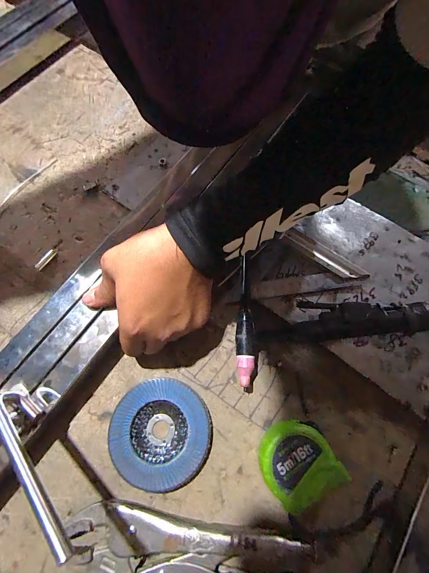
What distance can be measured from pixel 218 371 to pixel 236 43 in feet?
0.989

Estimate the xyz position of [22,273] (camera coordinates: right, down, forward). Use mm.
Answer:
(-230, -16, 322)

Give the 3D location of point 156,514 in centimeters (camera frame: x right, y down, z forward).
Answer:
(-5.1, 20.1, 23.6)

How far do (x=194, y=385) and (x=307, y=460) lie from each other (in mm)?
123

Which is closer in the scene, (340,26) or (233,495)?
(340,26)

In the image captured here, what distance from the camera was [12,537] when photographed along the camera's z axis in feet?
0.783

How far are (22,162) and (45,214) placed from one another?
3.88 inches

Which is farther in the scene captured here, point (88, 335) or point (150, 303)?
point (88, 335)

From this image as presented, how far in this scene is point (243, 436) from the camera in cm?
26.9

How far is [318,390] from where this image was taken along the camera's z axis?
28.4 centimetres

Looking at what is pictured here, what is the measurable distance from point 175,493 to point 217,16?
0.414 meters

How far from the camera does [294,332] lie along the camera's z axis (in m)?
0.299

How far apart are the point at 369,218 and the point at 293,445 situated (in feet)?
0.958

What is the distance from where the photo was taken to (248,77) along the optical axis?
0.235 m

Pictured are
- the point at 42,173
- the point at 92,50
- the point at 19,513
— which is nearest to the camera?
the point at 19,513

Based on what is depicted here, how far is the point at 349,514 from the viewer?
0.812 feet

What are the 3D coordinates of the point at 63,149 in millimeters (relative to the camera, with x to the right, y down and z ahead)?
(-217, -196, 383)

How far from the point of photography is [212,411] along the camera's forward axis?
0.906 feet

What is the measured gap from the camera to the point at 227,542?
22.4cm

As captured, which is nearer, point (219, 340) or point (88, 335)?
point (88, 335)

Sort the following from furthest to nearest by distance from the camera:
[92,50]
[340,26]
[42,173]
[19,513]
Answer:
[92,50] → [42,173] → [19,513] → [340,26]

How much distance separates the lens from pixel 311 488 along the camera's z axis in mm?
226

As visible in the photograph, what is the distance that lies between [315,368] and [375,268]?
14.7 centimetres
